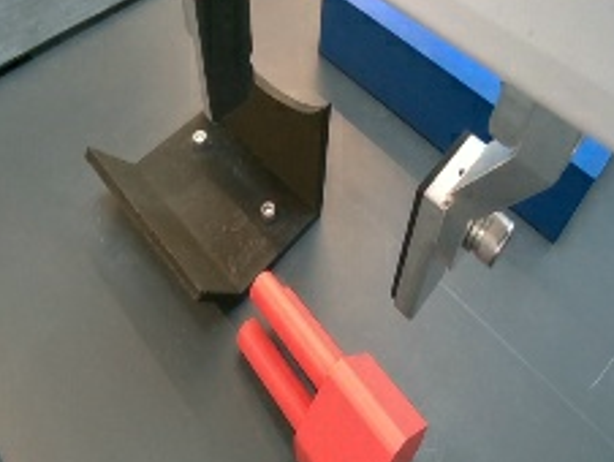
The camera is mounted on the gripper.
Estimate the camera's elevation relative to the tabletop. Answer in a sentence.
The lens's height over the tabletop is 9 inches.
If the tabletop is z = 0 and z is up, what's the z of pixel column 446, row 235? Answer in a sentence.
Pixel column 446, row 235 is 6 inches above the tabletop.
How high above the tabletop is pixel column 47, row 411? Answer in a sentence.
Relative to the tabletop, the height of pixel column 47, row 411 is 0 inches.
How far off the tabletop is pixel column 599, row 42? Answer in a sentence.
Measured up from the tabletop, pixel column 599, row 42 is at 8 inches.
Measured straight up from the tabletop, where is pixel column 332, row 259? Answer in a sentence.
Measured up from the tabletop, pixel column 332, row 259 is at 0 inches.
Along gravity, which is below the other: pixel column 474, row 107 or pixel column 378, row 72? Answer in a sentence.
The one that's lower is pixel column 378, row 72.
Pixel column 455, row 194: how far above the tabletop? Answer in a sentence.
Relative to the tabletop, the height of pixel column 455, row 194 is 6 inches.
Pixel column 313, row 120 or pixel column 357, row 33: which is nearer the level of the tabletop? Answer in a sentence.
The one that's lower is pixel column 357, row 33.
